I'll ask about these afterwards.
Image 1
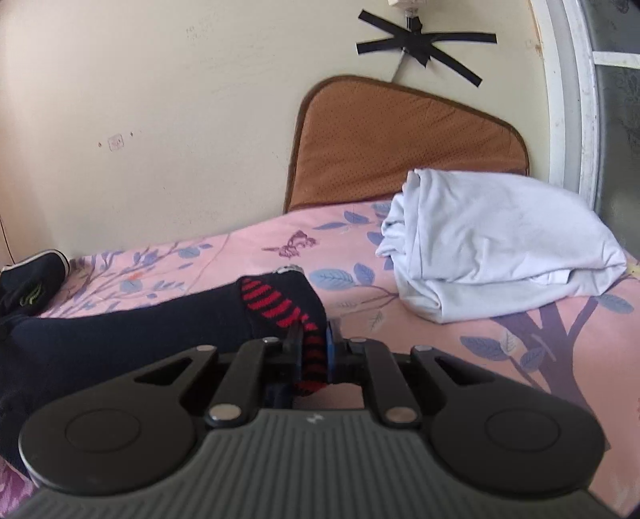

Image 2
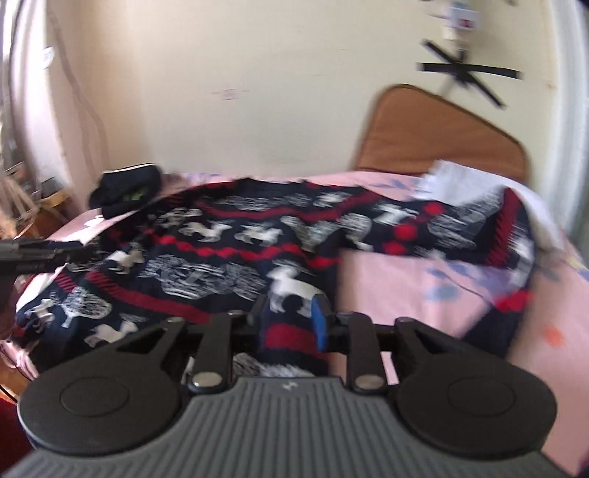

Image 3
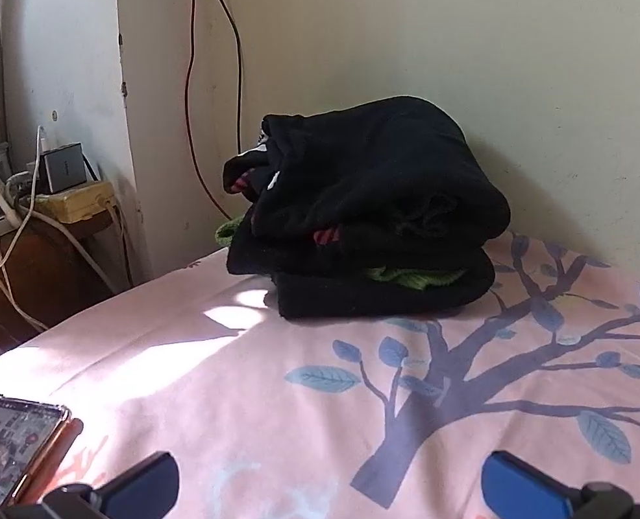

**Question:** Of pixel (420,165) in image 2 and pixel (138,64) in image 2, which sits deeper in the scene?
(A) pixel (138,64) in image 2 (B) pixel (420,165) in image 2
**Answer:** (A)

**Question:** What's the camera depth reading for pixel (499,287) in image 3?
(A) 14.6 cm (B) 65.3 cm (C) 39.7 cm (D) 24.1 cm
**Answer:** (C)

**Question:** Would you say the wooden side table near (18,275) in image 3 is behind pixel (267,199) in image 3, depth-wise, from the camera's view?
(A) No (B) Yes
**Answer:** (B)

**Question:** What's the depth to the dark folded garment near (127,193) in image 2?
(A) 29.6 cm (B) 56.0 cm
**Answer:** (B)

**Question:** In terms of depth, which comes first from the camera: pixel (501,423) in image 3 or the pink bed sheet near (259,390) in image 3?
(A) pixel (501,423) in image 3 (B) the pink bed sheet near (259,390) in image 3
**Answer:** (A)

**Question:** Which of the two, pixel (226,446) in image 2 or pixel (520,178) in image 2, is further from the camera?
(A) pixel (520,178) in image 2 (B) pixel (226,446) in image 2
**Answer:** (A)

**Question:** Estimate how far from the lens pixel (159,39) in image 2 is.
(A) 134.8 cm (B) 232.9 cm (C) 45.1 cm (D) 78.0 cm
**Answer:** (C)

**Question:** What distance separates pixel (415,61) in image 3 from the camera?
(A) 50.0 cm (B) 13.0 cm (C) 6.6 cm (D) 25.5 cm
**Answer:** (A)

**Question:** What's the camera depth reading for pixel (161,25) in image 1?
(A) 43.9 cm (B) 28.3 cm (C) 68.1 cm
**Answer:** (B)

